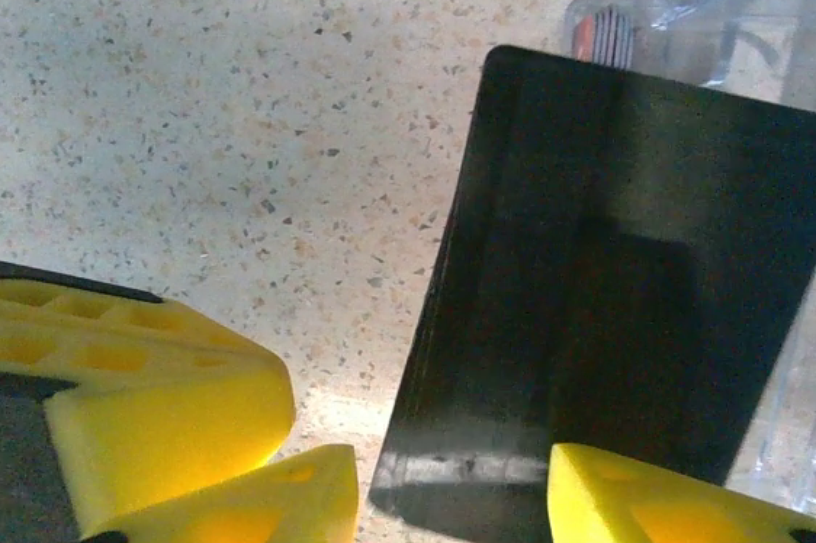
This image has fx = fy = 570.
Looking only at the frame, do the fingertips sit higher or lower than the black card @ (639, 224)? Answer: lower
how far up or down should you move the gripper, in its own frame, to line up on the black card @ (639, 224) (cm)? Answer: up by 3.8
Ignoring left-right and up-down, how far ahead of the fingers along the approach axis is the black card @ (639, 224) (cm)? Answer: 1.3
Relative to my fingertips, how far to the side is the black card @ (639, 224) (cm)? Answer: right by 2.9
